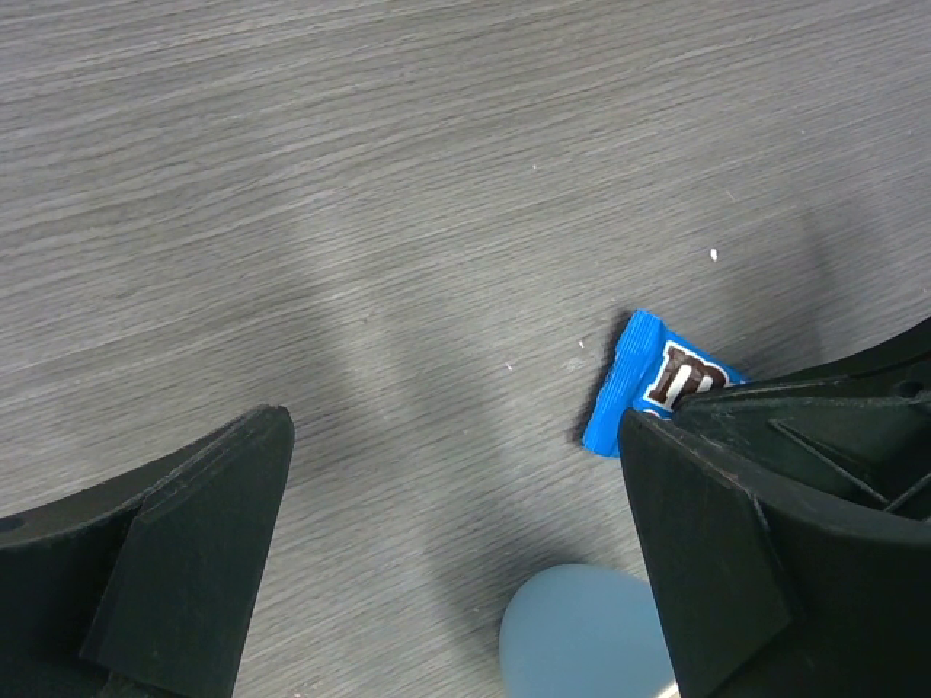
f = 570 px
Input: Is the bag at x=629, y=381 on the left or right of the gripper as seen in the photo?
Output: right
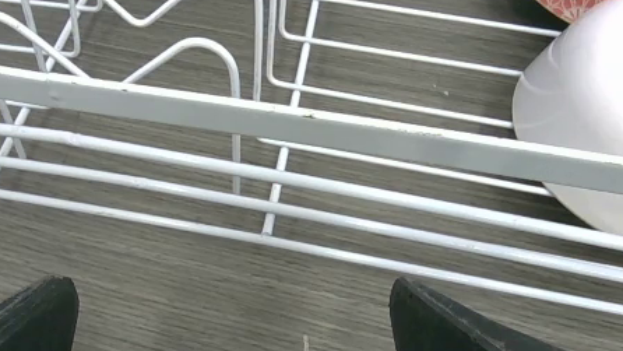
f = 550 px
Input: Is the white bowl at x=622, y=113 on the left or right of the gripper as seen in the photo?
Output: right
